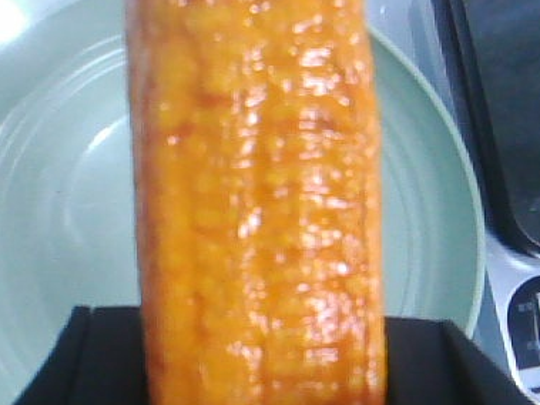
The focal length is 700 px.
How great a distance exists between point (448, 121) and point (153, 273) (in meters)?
0.200

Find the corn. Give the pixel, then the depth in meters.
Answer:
(258,267), 0.086 meters

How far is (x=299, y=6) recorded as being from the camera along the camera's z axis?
90mm

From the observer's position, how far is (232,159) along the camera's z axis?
0.284 ft

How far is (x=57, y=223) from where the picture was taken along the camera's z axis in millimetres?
260

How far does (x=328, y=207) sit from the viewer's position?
0.293ft

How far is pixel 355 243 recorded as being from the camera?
0.299 ft

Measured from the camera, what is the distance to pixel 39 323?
0.251 metres

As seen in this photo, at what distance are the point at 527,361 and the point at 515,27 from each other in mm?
127

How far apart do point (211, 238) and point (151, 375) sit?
20mm

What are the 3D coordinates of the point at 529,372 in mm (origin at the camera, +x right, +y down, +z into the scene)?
(96, 63, 261)

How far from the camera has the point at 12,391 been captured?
23.4 cm

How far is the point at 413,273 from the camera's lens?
27.4cm

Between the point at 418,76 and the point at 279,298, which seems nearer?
the point at 279,298

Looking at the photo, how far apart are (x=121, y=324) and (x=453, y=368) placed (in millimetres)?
49

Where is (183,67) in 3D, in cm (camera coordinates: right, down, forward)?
(-1.1, -1.7, 8.8)

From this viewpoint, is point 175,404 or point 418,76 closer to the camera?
point 175,404
